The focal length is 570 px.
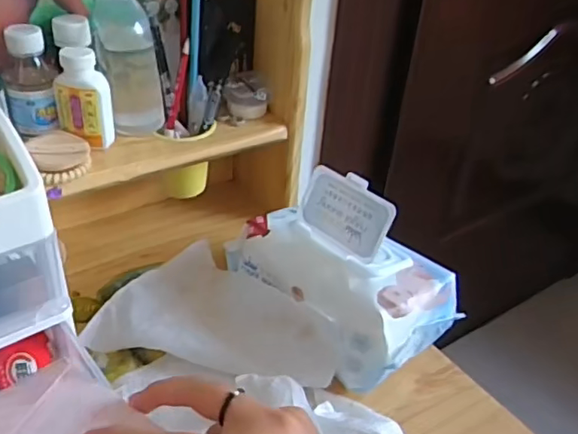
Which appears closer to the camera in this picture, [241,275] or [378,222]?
[378,222]

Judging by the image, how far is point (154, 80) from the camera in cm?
53.7

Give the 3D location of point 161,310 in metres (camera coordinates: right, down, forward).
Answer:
(-0.107, 0.079, 0.480)

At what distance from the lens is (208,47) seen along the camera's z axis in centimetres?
57.0

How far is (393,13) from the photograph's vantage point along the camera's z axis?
746 millimetres

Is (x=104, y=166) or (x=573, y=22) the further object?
(x=573, y=22)

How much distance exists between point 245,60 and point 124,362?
0.32m

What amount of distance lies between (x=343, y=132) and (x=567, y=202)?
3.013 feet

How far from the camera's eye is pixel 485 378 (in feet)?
5.69

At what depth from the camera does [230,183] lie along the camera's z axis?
71.9 cm

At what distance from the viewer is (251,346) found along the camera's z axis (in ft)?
1.50

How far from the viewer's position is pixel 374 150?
885mm

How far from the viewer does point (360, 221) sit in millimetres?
442

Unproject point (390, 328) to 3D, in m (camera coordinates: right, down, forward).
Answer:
(0.074, 0.082, 0.416)

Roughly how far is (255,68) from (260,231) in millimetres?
204

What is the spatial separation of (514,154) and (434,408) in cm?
98.5

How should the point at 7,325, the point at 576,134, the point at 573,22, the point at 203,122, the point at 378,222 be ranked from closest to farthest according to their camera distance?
the point at 7,325, the point at 378,222, the point at 203,122, the point at 573,22, the point at 576,134

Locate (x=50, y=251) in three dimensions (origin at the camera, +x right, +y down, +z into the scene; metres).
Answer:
(-0.135, 0.019, 0.324)

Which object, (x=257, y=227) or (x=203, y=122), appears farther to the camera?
(x=203, y=122)

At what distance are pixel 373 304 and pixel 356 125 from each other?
0.45 metres

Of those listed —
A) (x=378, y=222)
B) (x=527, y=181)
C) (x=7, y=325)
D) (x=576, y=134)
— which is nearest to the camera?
(x=7, y=325)

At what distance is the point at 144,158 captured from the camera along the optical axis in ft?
1.69

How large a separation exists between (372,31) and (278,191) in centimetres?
26.1
